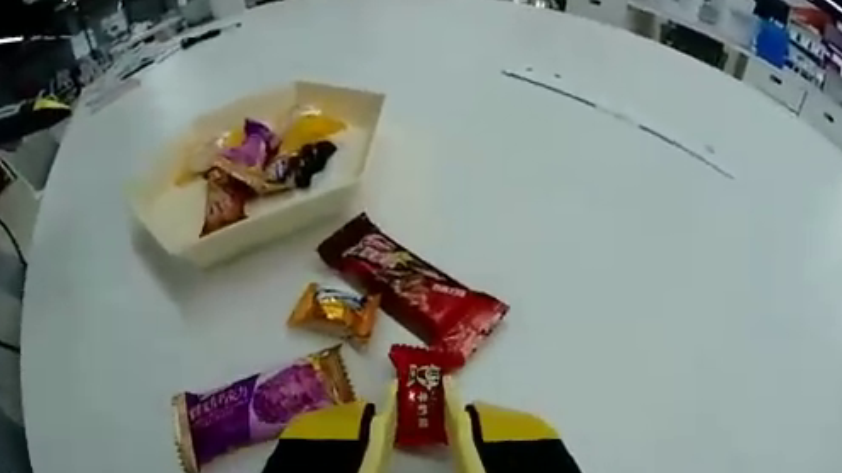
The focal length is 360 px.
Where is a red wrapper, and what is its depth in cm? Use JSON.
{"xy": [453, 317], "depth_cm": 15.4}
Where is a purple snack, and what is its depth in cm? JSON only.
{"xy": [249, 410], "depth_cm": 12.1}
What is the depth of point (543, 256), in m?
0.193
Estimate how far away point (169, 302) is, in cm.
17.8
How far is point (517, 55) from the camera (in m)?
0.447
